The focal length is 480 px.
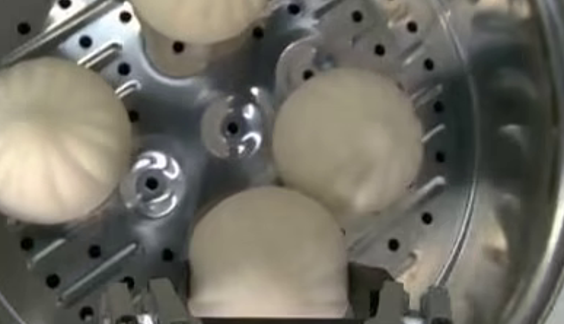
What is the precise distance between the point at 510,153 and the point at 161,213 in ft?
0.596

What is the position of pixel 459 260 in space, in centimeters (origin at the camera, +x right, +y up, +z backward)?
(9.7, -5.4, -26.8)

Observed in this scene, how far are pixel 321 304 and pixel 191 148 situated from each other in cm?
10.3

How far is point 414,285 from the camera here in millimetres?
269

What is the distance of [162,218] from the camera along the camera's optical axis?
0.246 meters

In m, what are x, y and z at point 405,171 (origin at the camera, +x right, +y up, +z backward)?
(0.057, -0.004, -0.228)

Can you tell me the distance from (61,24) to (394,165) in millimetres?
184

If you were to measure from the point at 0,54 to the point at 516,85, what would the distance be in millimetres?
262

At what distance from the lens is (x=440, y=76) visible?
277 millimetres

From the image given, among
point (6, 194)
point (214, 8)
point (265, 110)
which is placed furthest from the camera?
point (265, 110)

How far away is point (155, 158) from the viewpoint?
247 mm

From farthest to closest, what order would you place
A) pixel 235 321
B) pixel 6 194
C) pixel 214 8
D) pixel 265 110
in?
pixel 265 110
pixel 214 8
pixel 6 194
pixel 235 321

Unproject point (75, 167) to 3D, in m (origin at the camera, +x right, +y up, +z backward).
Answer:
(-0.089, -0.002, -0.198)

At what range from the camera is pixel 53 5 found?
24.2cm

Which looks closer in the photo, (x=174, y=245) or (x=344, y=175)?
(x=344, y=175)

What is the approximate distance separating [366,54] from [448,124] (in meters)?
0.061

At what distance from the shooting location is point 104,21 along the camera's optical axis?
246 mm

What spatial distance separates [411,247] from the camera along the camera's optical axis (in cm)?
27.0

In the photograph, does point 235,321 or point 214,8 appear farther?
point 214,8

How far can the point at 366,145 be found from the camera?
0.722ft

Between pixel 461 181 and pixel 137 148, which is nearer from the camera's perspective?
pixel 137 148

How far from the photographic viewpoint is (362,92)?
0.745 feet

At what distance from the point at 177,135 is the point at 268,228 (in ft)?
0.237
